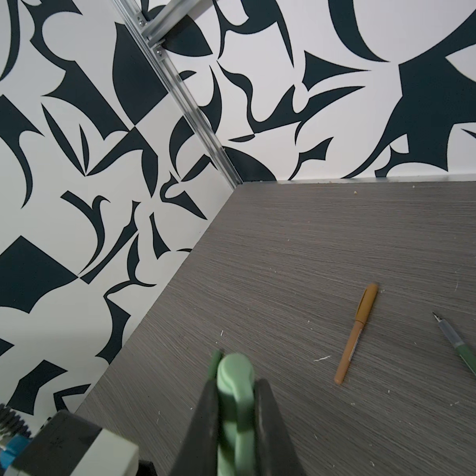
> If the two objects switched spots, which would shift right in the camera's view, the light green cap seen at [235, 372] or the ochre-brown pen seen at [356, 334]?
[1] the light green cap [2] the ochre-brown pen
[1]
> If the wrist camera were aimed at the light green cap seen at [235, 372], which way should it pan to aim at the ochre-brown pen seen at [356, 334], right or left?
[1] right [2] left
[1]
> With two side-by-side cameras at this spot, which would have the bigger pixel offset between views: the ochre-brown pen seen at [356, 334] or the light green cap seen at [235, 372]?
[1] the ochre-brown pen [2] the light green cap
[2]
